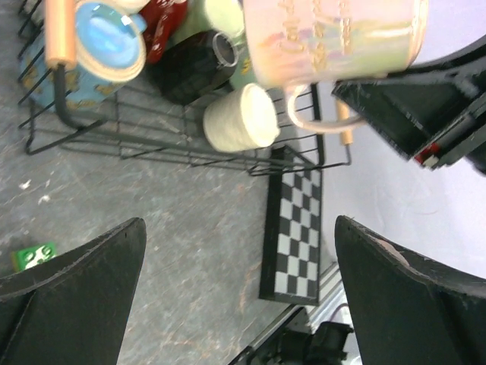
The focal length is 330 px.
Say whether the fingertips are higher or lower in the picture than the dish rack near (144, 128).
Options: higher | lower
lower
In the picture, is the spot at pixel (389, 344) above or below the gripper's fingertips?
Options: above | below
below
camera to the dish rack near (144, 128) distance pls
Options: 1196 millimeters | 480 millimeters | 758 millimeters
480 millimeters
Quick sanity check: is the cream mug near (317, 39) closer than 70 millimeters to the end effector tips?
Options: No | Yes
No
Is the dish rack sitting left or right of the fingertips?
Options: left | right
left
